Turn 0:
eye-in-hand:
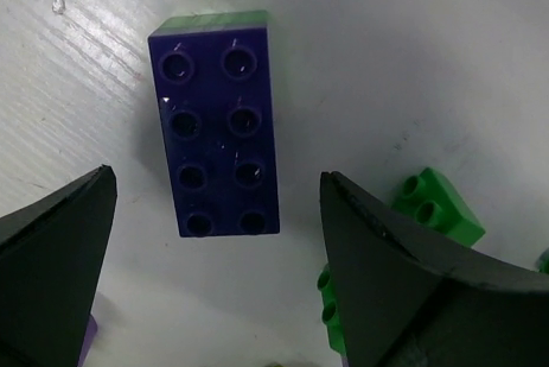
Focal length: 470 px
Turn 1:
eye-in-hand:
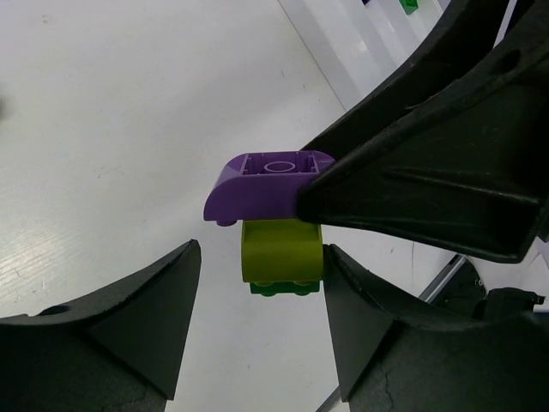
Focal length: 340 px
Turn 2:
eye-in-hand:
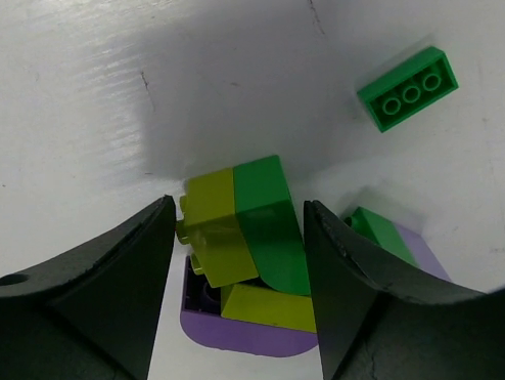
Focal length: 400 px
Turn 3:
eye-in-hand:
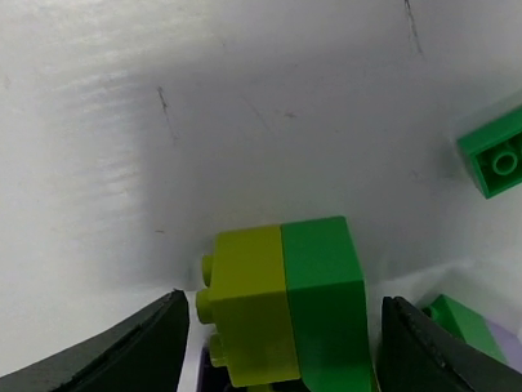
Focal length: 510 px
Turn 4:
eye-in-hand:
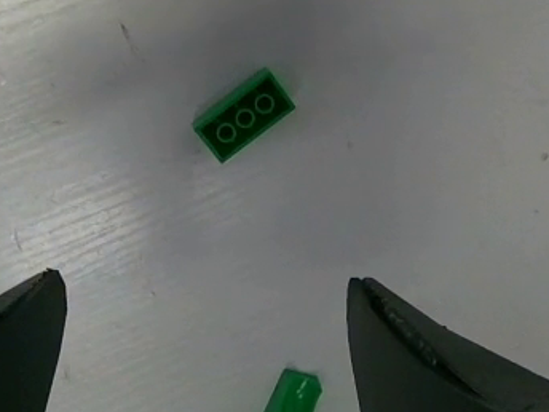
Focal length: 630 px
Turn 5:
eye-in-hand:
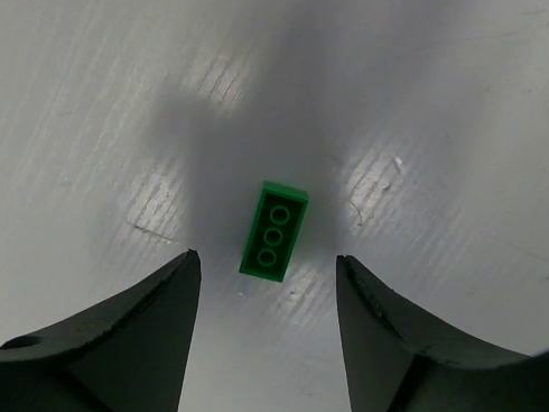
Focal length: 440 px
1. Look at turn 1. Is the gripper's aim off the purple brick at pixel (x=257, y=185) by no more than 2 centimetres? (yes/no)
no
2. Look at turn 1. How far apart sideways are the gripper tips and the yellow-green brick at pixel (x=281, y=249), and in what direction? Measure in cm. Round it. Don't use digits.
one centimetre to the right
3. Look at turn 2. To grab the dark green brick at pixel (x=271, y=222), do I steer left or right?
right
